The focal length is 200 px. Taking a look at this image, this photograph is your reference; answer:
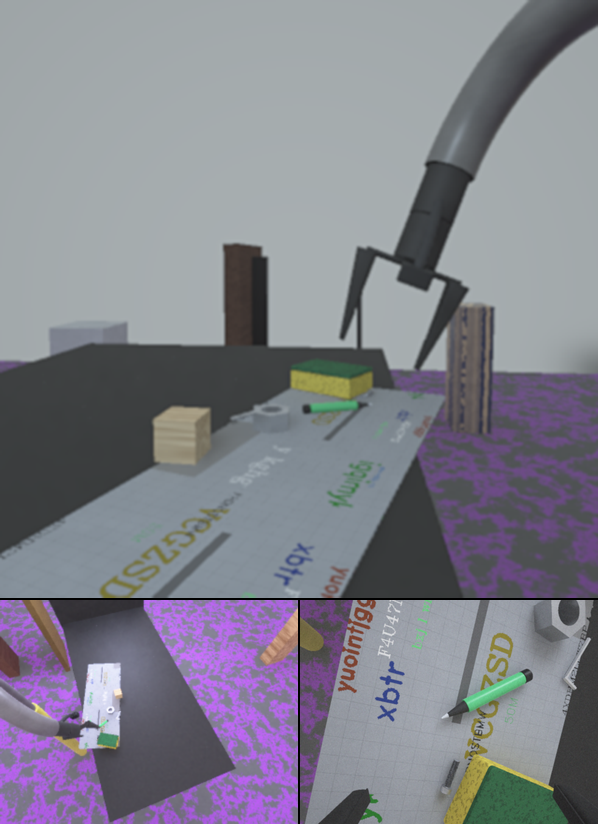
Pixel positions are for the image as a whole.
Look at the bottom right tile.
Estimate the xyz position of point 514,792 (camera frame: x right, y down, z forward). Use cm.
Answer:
(5.1, 6.2, 15.2)

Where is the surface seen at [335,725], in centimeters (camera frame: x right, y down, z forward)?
(-7.8, 0.9, 13.8)

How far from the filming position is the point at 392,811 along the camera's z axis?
15.8 centimetres

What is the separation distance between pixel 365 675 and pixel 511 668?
12.1 cm

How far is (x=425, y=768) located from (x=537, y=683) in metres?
0.129

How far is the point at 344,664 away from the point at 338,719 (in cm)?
3.7

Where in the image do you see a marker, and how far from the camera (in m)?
(491, 692), 0.161 m

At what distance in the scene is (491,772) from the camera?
5.65 inches

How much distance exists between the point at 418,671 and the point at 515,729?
0.105 m

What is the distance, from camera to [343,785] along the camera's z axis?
5.68 inches

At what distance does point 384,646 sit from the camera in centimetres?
14.2

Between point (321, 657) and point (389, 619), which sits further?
point (321, 657)

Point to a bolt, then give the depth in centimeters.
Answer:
(450,778), 16.2 centimeters

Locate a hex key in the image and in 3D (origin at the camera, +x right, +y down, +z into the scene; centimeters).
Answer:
[574, 664], at (12.6, -4.8, 19.5)

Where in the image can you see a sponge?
(503, 806)

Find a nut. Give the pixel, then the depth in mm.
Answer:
(567, 613), 180 mm

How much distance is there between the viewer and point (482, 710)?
0.173 meters

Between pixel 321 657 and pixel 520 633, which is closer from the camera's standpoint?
pixel 520 633

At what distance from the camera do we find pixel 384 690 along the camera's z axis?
145mm

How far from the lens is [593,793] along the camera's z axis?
23.7 cm

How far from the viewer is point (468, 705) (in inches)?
6.11
